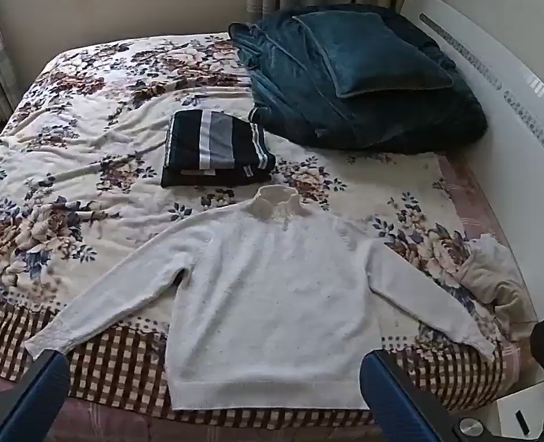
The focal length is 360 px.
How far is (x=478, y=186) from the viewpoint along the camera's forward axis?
3.951 ft

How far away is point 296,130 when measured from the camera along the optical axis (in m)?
1.169

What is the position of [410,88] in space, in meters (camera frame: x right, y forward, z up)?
(0.466, 1.045, 0.431)

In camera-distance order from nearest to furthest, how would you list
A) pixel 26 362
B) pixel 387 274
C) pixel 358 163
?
pixel 26 362
pixel 387 274
pixel 358 163

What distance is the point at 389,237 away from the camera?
0.951 meters

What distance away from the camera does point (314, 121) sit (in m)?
1.123

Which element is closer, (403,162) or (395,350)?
(395,350)

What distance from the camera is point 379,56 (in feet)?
3.531

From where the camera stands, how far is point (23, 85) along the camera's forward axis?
192.5 centimetres

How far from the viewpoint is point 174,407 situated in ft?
1.946

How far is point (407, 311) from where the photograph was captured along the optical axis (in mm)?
794

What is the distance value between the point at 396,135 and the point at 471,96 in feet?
1.231

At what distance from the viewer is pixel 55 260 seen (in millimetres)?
800

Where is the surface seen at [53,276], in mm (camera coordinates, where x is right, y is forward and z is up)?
(-550, 769, -136)

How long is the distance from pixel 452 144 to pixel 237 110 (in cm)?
83.4

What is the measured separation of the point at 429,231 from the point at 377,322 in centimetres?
36.8

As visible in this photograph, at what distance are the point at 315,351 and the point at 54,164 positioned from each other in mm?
1013

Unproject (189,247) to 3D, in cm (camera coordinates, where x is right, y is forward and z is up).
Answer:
(-20.4, 85.6, -6.6)

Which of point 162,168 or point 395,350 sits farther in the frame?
point 162,168

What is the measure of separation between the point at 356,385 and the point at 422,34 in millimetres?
1467

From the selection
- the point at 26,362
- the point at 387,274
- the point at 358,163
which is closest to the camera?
the point at 26,362

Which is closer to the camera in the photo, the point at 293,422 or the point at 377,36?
the point at 293,422

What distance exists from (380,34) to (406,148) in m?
0.462
